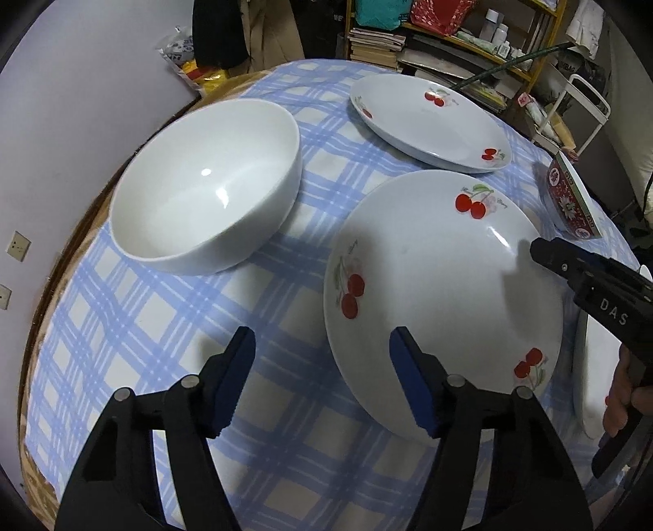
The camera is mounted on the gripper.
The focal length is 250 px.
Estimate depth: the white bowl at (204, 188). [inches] Approx. 7.2 in
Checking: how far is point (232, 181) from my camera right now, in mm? Approx. 188 mm
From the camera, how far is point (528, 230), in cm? Approx. 15.2 cm
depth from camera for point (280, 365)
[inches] Approx. 5.5 in
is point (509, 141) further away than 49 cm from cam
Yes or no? No
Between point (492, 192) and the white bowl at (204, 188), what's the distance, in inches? Approx. 9.1 in
